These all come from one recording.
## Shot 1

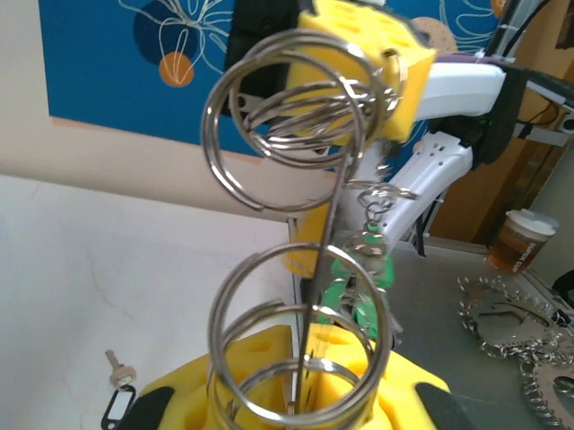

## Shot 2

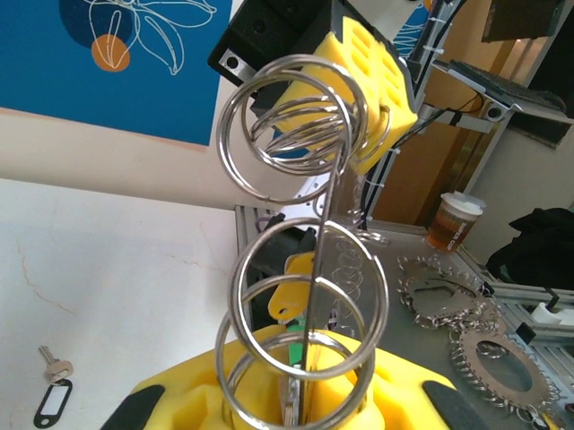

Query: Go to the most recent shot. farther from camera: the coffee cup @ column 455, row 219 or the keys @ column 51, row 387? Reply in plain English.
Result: Of the coffee cup @ column 455, row 219 and the keys @ column 51, row 387, the one farther from the camera is the coffee cup.
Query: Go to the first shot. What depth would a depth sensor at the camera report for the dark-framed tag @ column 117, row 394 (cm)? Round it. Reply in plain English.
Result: The dark-framed tag @ column 117, row 394 lies at roughly 37 centimetres from the camera.
